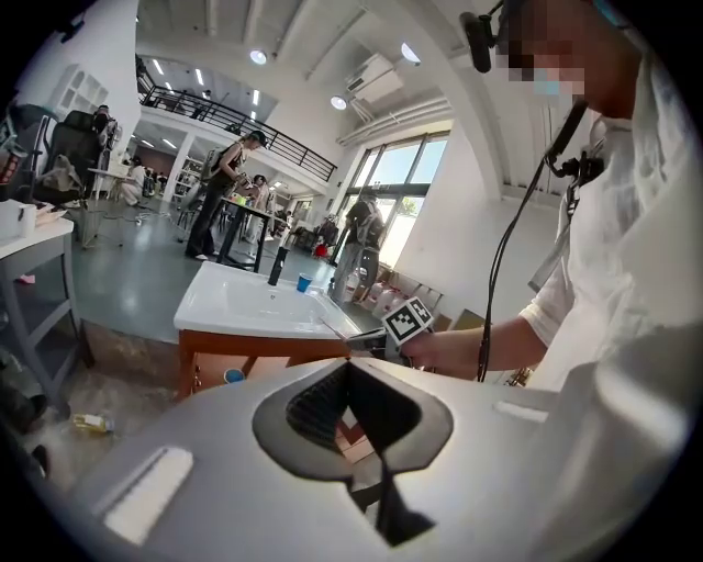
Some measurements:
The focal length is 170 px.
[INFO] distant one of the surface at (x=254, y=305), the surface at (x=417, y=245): The surface at (x=417, y=245).
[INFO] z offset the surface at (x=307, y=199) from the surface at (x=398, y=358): 5.7 meters.
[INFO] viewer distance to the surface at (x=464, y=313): 2.0 meters.
